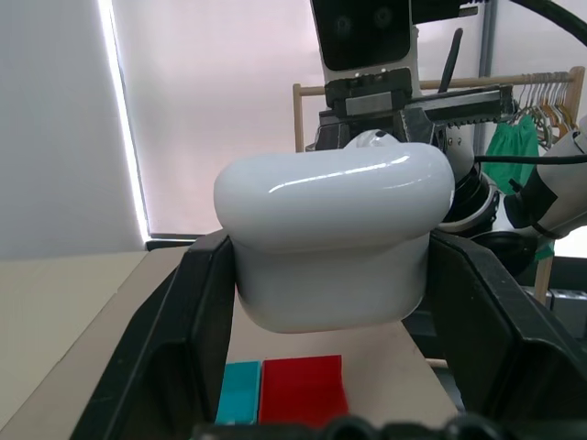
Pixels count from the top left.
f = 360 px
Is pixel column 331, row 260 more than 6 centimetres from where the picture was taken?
Yes.
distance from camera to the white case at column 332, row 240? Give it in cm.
Approximately 7.9 centimetres.
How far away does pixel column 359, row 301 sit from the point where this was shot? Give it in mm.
93 millimetres or so.
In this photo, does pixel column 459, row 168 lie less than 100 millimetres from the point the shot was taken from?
No.
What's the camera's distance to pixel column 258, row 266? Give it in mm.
It's 89 millimetres away.
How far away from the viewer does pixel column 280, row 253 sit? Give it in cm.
About 8.6 centimetres.
